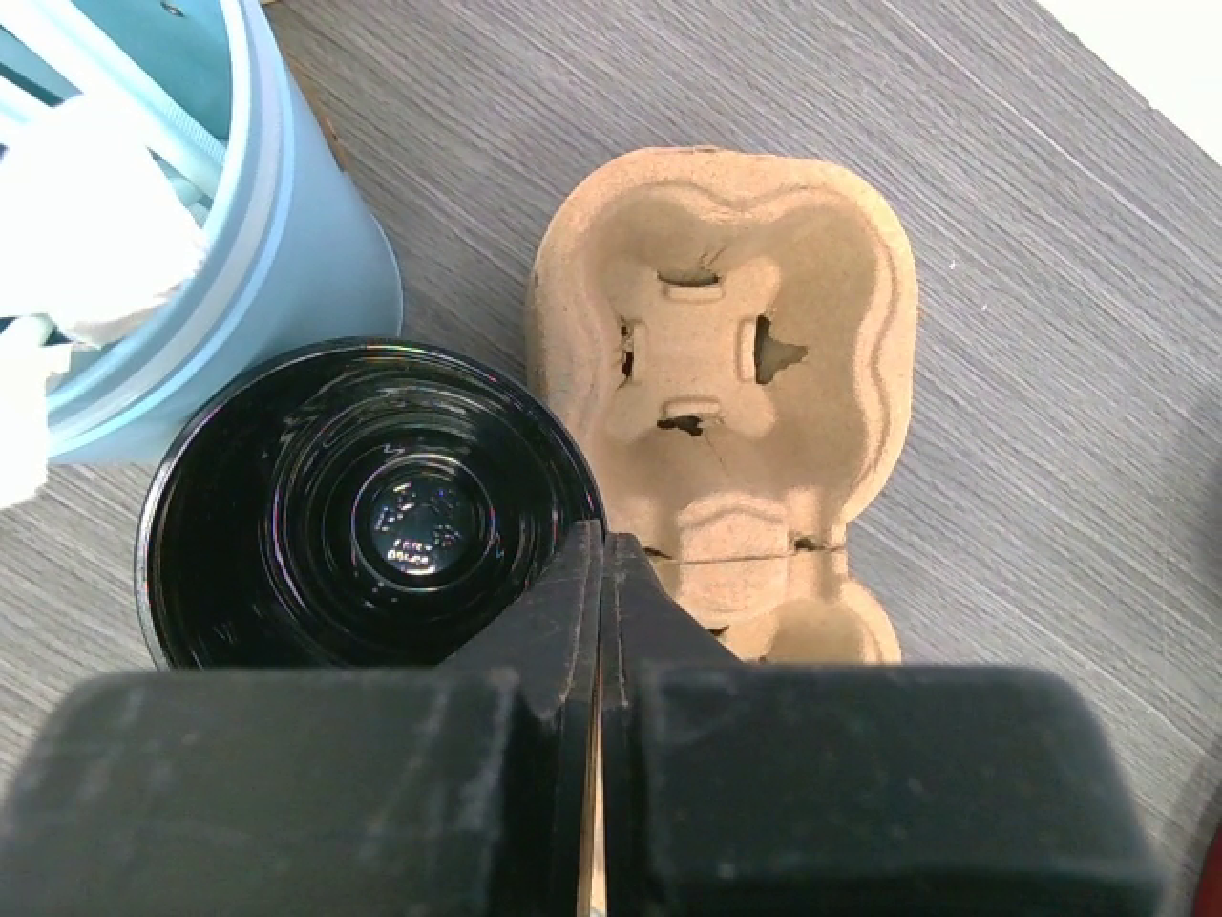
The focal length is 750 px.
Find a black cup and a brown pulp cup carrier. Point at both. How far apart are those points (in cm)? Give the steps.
Black cup: at (358, 505), depth ≈ 20.7 cm
Brown pulp cup carrier: at (722, 304), depth ≈ 23.5 cm
Difference in the image plane ≈ 12.2 cm
Depth difference = 23.5 - 20.7 = 2.8 cm
Total distance = √(difference in the image plane² + depth difference²) = √(12.2² + 2.8²) = 12.5 cm
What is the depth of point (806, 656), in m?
0.243
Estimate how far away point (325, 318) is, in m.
0.174
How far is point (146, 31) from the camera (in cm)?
14.8
